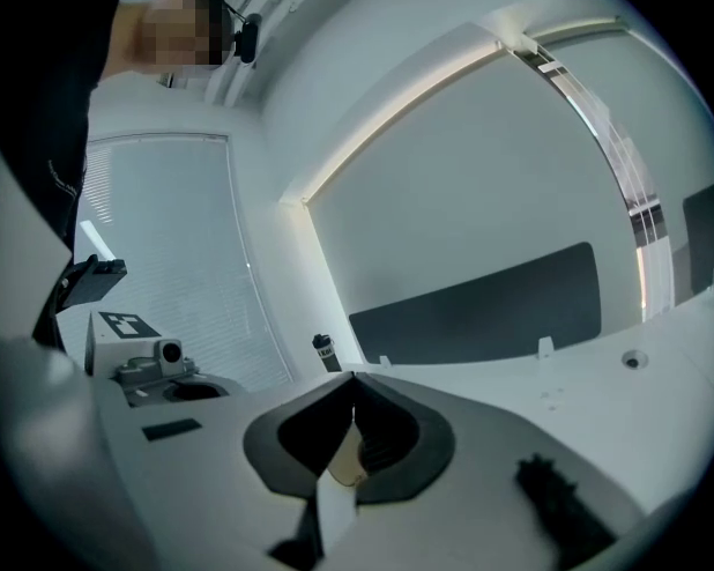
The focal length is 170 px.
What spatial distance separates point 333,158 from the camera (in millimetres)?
768

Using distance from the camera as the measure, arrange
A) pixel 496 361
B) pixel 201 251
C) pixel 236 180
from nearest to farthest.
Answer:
pixel 496 361 < pixel 201 251 < pixel 236 180

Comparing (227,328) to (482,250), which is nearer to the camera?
(482,250)

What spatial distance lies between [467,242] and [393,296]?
37.4 cm

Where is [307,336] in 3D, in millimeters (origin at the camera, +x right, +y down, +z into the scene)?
(-251, 264, 856)

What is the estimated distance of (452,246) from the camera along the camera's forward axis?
564 mm

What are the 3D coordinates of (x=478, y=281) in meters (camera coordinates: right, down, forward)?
(0.312, -0.010, 0.396)

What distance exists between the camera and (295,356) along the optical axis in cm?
79.2

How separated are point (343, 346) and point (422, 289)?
21.63 inches

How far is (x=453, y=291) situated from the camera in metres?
0.45

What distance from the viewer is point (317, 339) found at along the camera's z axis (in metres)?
0.77

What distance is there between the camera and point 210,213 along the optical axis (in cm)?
69.8

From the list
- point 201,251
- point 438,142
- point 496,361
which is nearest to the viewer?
point 496,361

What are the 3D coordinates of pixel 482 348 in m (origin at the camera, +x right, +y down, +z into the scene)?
(0.361, 0.182, 0.425)

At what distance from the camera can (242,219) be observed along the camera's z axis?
0.79 m

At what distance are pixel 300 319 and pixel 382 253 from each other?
52.0cm

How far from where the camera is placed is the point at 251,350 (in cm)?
68.8

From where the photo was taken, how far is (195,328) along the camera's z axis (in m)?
0.56

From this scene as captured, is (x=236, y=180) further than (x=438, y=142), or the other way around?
(x=236, y=180)

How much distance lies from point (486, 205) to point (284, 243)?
3.058ft

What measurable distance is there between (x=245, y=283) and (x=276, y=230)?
34.2 cm

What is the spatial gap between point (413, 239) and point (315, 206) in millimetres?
622

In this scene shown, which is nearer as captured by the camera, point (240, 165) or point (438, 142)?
point (438, 142)
